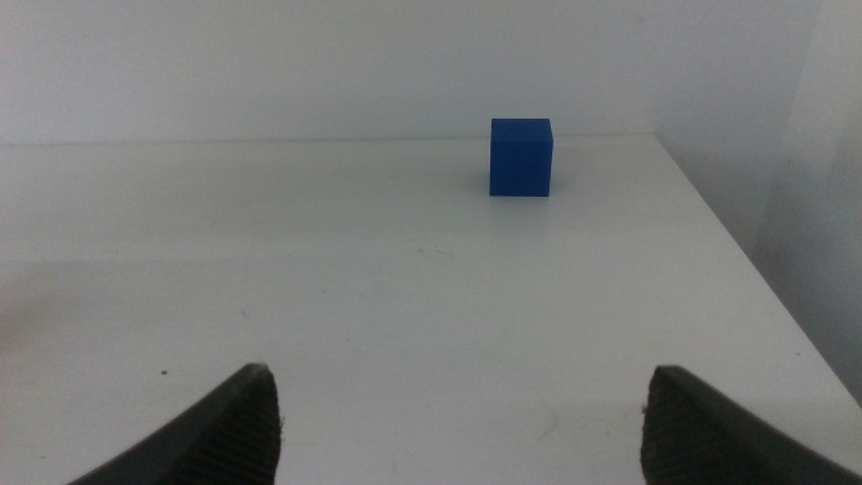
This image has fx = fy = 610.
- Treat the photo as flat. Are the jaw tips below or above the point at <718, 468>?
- above
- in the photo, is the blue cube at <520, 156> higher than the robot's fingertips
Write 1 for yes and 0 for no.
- 1
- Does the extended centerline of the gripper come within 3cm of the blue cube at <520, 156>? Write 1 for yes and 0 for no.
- 0
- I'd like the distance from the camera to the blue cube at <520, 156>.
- about 49.6cm
